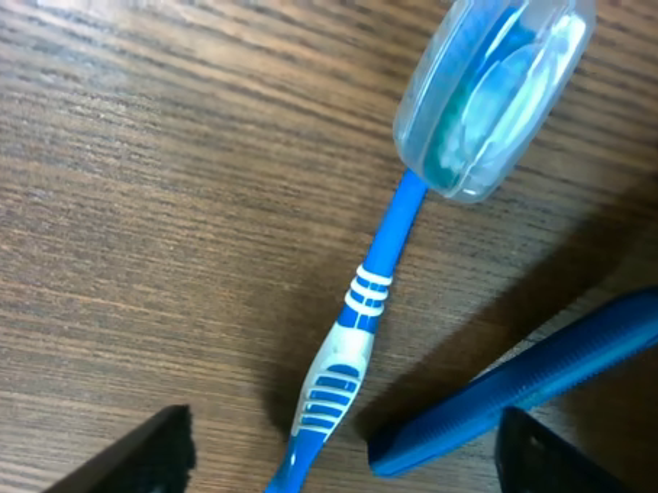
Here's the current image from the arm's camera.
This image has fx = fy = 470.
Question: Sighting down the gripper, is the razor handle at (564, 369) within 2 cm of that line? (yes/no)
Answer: No

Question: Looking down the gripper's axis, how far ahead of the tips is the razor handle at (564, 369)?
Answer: 1.5 cm

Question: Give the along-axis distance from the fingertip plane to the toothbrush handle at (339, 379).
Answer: 2.3 cm

